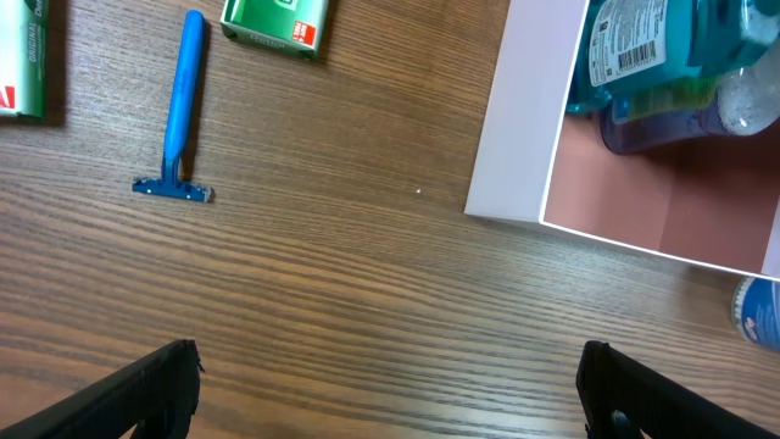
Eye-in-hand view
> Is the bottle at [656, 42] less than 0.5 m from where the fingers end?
yes
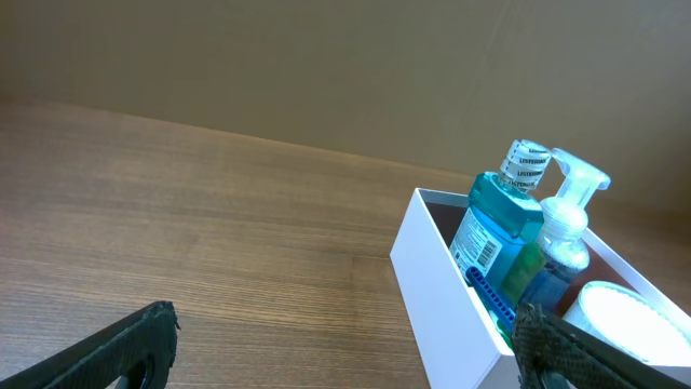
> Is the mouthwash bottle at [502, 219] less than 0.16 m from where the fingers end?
no
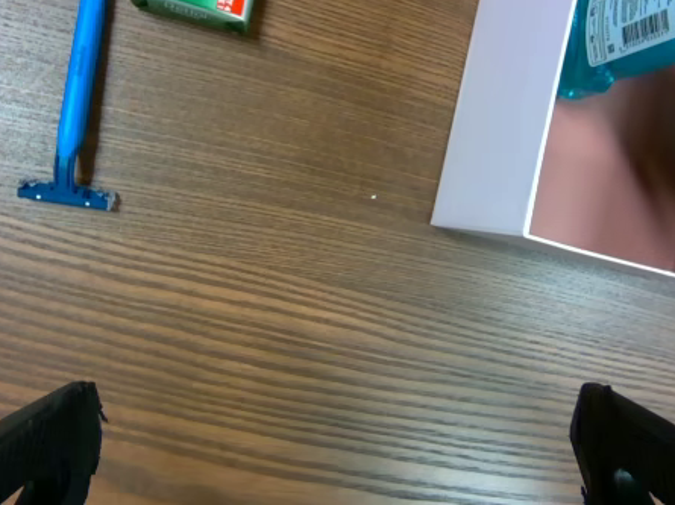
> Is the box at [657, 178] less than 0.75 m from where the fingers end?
yes
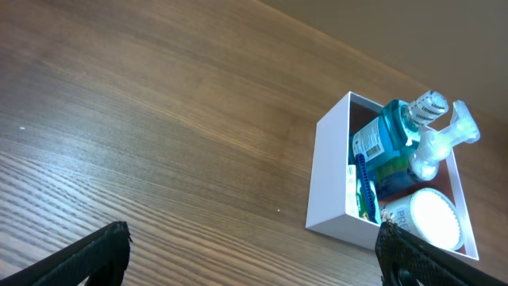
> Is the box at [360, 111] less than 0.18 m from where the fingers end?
no
